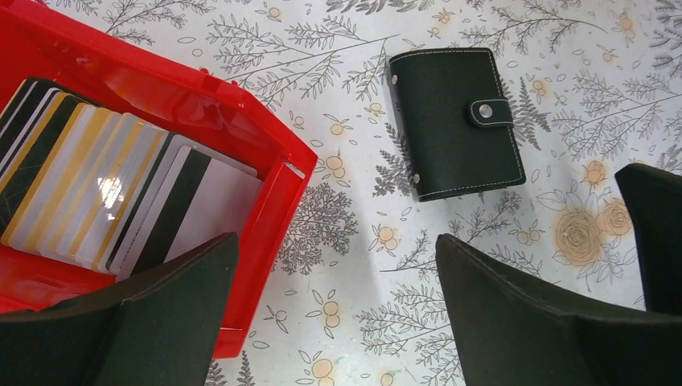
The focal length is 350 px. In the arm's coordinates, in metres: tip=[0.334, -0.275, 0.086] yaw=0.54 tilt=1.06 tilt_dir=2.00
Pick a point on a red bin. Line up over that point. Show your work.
Red bin: pixel (269, 157)
Going straight down, the gripper lands at: (315, 246)
Gap right in the picture ≈ -0.031 m
Gap up in the picture ≈ 0.050 m
Picture right, in the arm's axes = (cos(yaw), sin(yaw)) = (cos(0.54), sin(0.54)) = (0.858, 0.514)
Picture up, in the arm's axes = (-sin(yaw), cos(yaw)) = (-0.514, 0.858)
Move = gap right * picture right + gap up * picture up = -0.031 * (0.858, 0.514) + 0.050 * (-0.514, 0.858) = (-0.052, 0.027) m
Goal = tip + move = (0.334, -0.275) + (-0.052, 0.027) = (0.282, -0.248) m
Distance to move = sqrt((-0.052)^2 + 0.027^2) = 0.059 m
Lined up already (within 0.02 m)? 0.059 >= 0.02, so no
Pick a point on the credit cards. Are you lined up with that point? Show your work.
Credit cards: pixel (104, 193)
Going straight down, the gripper lands at: (315, 246)
Gap right in the picture ≈ -0.120 m
Gap up in the picture ≈ 0.027 m
Picture right, in the arm's axes = (cos(yaw), sin(yaw)) = (cos(0.54), sin(0.54)) = (0.858, 0.514)
Picture up, in the arm's axes = (-sin(yaw), cos(yaw)) = (-0.514, 0.858)
Move = gap right * picture right + gap up * picture up = -0.120 * (0.858, 0.514) + 0.027 * (-0.514, 0.858) = (-0.117, -0.039) m
Goal = tip + move = (0.334, -0.275) + (-0.117, -0.039) = (0.217, -0.314) m
Distance to move = sqrt((-0.117)^2 + (-0.039)^2) = 0.123 m
Lined up (within 0.02 m)? 0.123 >= 0.02, so no
